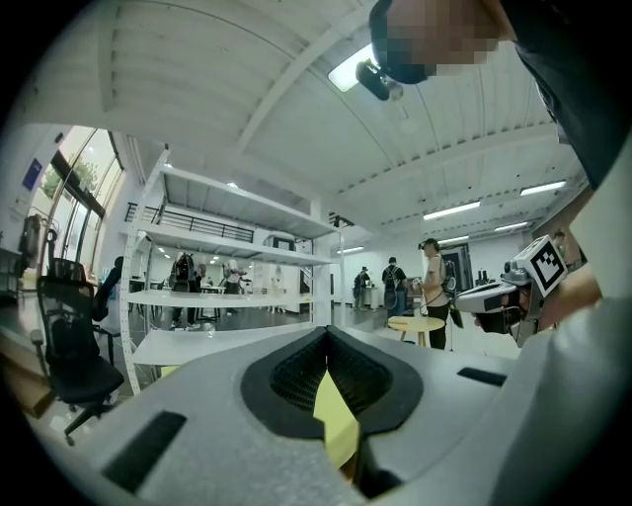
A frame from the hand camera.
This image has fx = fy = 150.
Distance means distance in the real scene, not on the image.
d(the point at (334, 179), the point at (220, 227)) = 5.7 m.
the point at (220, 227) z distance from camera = 5.7 m.
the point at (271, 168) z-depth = 1.9 m.
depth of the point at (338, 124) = 1.4 m.
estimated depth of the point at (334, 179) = 2.4 m.
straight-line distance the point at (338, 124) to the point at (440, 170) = 1.8 m.
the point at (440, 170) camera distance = 1.9 m.
